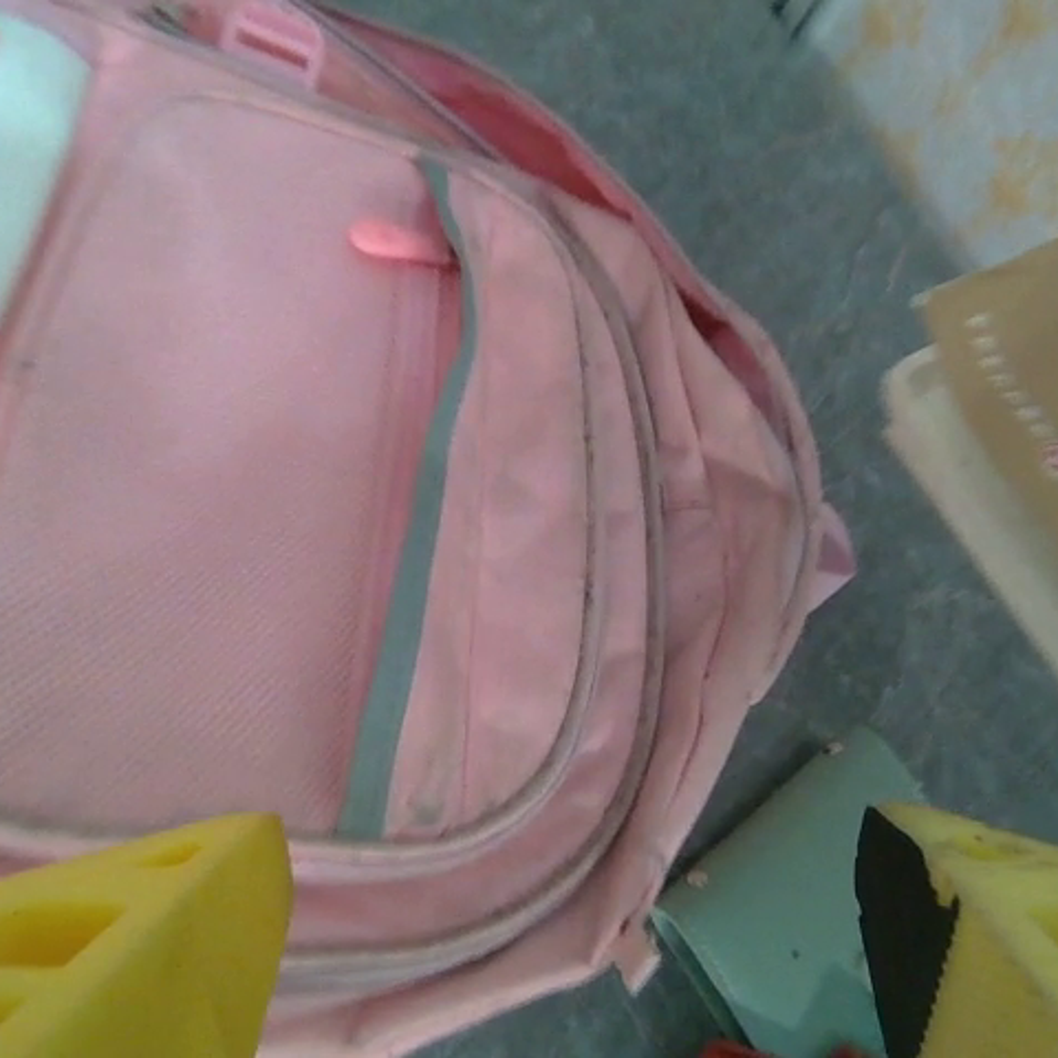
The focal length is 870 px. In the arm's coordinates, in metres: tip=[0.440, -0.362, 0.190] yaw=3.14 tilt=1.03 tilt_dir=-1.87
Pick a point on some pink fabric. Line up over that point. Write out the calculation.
Pink fabric: at (148, 527)
Going straight down, the gripper lands at: (338, 932)
Offset right in the picture ≈ -0.055 m
Offset up in the picture ≈ 0.083 m
Picture right, in the arm's axes = (cos(yaw), sin(yaw)) = (cos(3.14), sin(3.14)) = (-1.000, 0.002)
Picture up, in the arm's axes = (-sin(yaw), cos(yaw)) = (-0.002, -1.000)
Move = offset right × picture right + offset up × picture up = -0.055 × (-1.000, 0.002) + 0.083 × (-0.002, -1.000) = (0.055, -0.083) m
Goal = tip + move = (0.440, -0.362) + (0.055, -0.083) = (0.495, -0.445) m
Length of the move = √(0.055² + (-0.083)²) = 0.100 m
Lined up before the move (within 0.02 m)? 0.100 ≥ 0.02, so no
